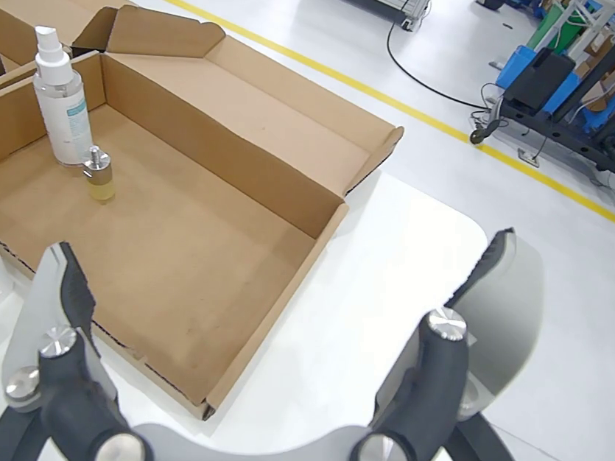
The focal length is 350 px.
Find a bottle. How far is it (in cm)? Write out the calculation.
Location: (60, 104)
Opposite edges: (38, 100), (84, 91)
Span in the image = √((84 − 38)² + (100 − 91)²) = 47 px
True span ≈ 4.1 cm
Distance = focal length × true span ÷ span in the image = 350 × 4.1 ÷ 47 = 30.5 cm
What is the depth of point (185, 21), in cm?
49.6
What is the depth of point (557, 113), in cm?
165.7
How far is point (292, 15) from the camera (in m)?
2.237
